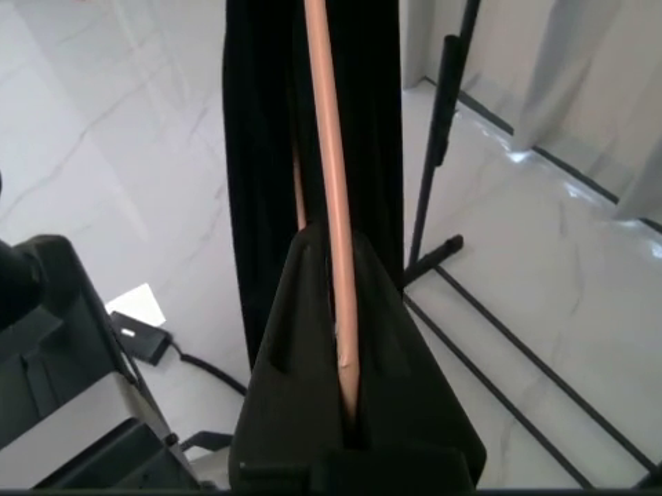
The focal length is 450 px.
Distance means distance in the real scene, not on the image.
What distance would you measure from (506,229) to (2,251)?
136.8cm

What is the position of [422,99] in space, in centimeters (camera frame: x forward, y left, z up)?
(182.9, -36.2, 59.4)

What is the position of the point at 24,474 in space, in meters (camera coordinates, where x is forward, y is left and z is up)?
(0.358, 0.265, -0.197)

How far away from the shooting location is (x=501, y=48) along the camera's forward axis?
5.109 feet

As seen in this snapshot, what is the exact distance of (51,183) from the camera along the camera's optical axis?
1.613m

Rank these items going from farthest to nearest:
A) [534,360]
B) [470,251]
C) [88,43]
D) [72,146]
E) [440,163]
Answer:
1. [88,43]
2. [72,146]
3. [470,251]
4. [534,360]
5. [440,163]

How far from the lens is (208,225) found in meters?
1.493

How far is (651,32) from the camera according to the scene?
121.2 centimetres

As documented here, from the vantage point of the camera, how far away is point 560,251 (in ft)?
4.613

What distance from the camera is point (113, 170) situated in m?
1.653

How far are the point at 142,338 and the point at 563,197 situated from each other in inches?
54.57

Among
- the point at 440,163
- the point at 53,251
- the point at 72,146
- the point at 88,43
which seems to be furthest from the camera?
the point at 88,43

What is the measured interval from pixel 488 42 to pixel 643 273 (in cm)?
88.9

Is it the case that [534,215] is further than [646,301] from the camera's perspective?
Yes

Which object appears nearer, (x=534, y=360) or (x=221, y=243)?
(x=534, y=360)

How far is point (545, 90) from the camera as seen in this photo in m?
1.475

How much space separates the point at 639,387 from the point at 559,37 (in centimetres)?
98.2

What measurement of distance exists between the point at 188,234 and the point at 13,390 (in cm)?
109.9

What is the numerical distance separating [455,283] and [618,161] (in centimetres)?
63.9

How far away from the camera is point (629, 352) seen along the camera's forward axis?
1.221 meters

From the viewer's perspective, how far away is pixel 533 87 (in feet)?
4.854

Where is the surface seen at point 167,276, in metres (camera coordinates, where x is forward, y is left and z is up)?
(1.372, 0.518, -0.090)

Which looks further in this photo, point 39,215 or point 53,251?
point 39,215
